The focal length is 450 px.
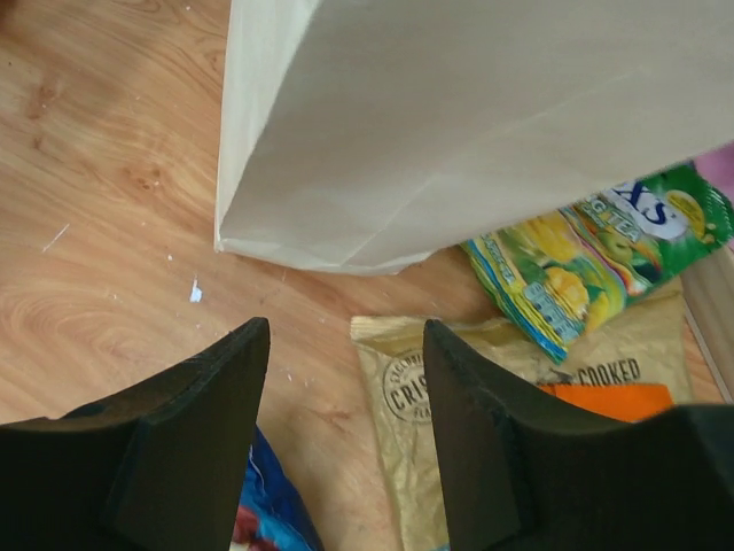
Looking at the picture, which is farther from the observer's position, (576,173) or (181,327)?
(181,327)

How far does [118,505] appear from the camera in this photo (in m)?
0.060

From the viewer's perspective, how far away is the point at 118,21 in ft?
1.021

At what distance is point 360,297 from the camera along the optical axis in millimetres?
292

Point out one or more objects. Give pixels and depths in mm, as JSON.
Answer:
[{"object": "green packet", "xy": [596, 258], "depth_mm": 262}, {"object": "tan packet", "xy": [396, 402], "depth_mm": 256}]

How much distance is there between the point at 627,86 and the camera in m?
0.098

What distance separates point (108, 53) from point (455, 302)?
29.4cm

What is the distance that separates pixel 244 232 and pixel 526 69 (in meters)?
0.145

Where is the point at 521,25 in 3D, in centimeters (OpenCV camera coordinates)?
(3.0, -4.6, 8.3)

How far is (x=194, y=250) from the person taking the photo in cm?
28.6

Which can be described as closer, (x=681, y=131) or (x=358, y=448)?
(x=681, y=131)

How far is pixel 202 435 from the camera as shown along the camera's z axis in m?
0.088

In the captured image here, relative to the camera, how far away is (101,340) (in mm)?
269

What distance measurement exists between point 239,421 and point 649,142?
131 mm

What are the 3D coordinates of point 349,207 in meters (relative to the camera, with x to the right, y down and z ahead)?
(-0.005, -0.025, 0.168)

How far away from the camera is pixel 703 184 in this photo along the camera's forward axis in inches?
10.68

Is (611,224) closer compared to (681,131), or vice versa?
(681,131)

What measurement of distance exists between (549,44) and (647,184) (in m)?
0.252
